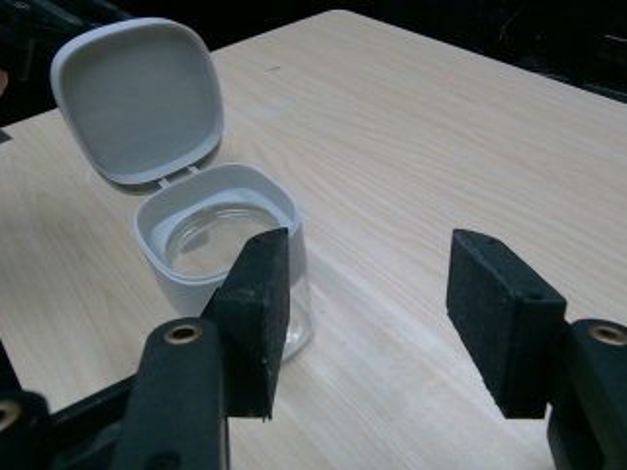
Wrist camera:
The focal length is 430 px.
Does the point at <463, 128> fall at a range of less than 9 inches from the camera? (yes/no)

No.

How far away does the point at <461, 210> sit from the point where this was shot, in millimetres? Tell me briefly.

In this image, the depth of the point at <461, 210> is roughly 352 millimetres.

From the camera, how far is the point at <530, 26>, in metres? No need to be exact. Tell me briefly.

In camera coordinates, the point at <530, 26> has a depth of 1.78 metres.

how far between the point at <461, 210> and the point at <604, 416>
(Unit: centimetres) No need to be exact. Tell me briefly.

Straight-line distance, the point at <461, 210> to the point at <604, 416>: 31 centimetres.

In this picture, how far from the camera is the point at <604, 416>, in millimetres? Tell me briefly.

The distance from the camera to the point at <604, 416> is 52 millimetres.

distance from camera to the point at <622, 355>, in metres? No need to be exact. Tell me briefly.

The point at <622, 355> lies at roughly 0.06 metres from the camera.

